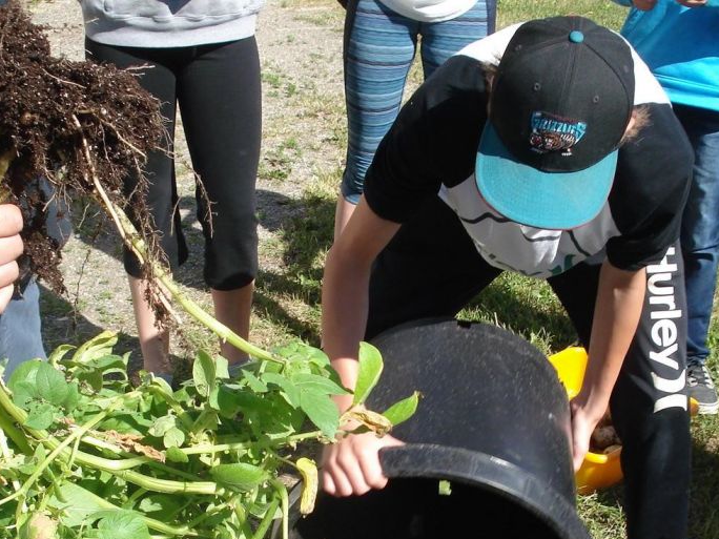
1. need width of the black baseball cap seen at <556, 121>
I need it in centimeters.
I'd put it at 16.4 cm.
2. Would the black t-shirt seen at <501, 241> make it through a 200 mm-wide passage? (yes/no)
no
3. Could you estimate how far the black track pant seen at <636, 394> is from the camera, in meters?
About 2.189 m from the camera.
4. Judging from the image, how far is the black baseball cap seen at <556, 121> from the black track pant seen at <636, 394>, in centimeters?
Around 52.6 cm, point to point.
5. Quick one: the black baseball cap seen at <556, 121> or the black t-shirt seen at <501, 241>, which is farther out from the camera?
The black t-shirt lies farther out.
